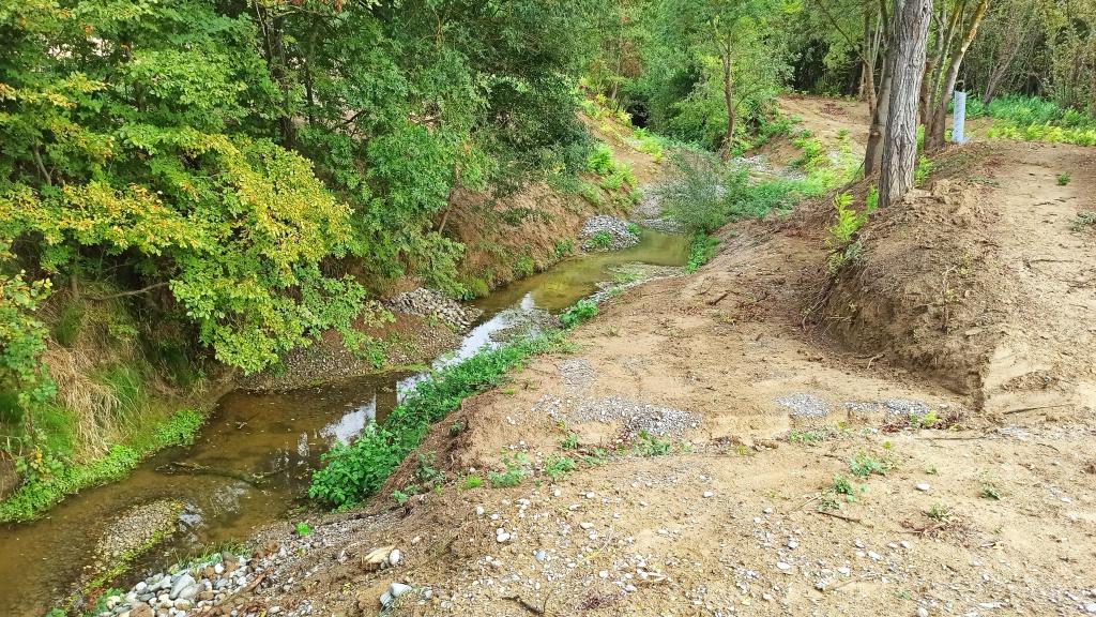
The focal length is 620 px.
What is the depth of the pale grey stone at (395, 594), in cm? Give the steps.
Edges: (382, 607), (411, 586)
Physical size: about 27.6 cm
Size in the image = sqrt((411 - 382)^2 + (607 - 586)^2) = 36 px
Depth = focal length * physical size / size in the image = 620 * 27.6 / 36 = 475.3 cm
